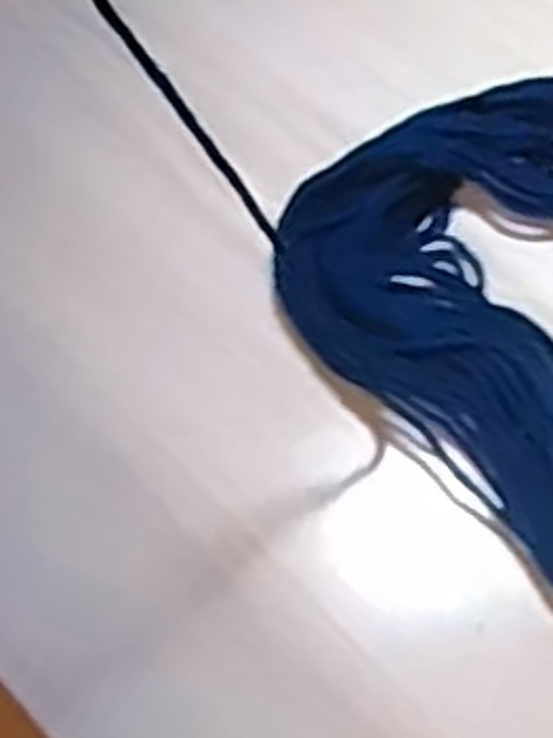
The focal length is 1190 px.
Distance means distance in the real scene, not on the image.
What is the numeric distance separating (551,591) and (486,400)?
0.055m

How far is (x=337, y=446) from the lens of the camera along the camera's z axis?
33.9 cm

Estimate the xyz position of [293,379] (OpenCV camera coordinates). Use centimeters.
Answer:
(0.5, 0.3, 35.2)

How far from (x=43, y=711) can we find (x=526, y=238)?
0.635 ft

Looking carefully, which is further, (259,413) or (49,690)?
(259,413)

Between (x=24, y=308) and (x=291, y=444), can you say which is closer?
(x=291, y=444)

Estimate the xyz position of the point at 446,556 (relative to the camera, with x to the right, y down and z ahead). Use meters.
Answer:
(0.046, 0.051, 0.322)

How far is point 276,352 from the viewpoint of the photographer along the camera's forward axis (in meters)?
0.358

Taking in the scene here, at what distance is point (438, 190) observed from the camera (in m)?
0.363

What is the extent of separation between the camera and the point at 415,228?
1.193 ft

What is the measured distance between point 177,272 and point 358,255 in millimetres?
65

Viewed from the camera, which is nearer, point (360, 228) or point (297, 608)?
point (297, 608)

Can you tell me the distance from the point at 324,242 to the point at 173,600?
0.111m

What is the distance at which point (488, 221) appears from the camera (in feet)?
1.207

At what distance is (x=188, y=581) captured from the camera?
0.327 metres

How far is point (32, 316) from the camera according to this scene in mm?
384

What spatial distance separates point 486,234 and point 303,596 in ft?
0.410

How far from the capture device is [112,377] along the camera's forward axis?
368mm

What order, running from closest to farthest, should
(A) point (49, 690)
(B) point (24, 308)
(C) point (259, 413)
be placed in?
(A) point (49, 690)
(C) point (259, 413)
(B) point (24, 308)

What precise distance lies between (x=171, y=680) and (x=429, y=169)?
165mm

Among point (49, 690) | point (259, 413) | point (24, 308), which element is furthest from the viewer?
point (24, 308)

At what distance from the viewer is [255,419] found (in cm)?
34.9

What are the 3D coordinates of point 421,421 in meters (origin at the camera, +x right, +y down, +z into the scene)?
(0.040, 0.014, 0.325)
